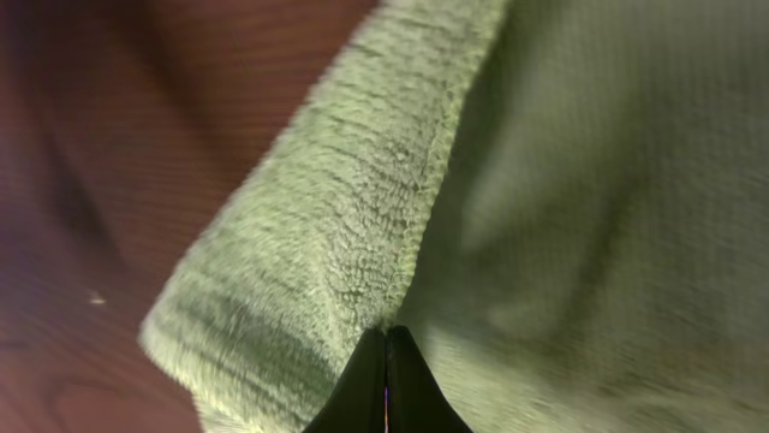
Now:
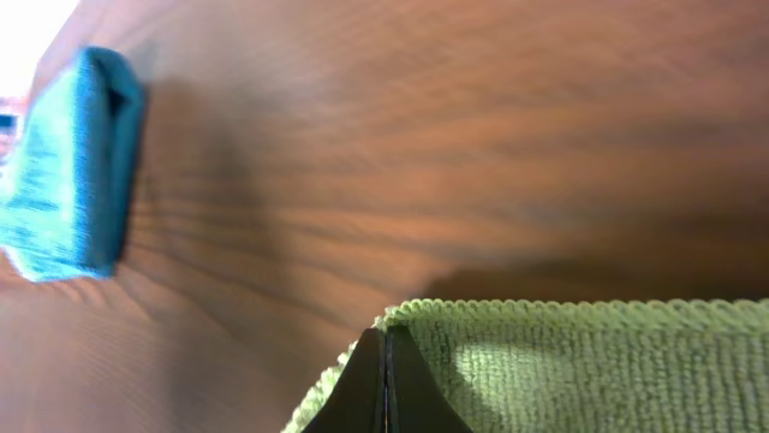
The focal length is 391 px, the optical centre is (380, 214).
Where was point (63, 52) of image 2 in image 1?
out of view
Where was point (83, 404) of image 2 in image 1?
out of view
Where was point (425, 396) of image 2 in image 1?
on the gripper
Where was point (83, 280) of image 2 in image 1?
out of view
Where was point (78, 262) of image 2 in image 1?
out of view
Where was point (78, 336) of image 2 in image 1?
out of view
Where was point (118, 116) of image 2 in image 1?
out of view
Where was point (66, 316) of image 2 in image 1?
out of view
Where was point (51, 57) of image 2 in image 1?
out of view
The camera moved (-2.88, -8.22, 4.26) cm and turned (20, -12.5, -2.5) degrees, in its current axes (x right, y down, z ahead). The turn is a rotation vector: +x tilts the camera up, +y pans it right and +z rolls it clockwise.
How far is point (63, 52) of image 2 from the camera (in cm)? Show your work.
In image 1: out of view, so can't triangulate
Estimated depth ≈ 48.7 cm
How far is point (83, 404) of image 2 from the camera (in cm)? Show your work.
In image 1: out of view, so can't triangulate
Estimated depth ≈ 27.3 cm
